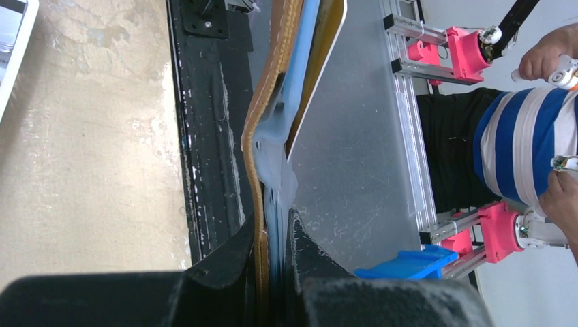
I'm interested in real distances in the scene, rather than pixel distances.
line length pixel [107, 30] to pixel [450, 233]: 79.9 cm
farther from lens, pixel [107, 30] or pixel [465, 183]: pixel [465, 183]
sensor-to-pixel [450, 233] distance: 72.4 cm
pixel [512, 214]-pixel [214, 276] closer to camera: pixel [214, 276]
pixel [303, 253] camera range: 8.7 cm
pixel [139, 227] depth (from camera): 36.4 cm
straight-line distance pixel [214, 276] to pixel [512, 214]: 97.3 cm
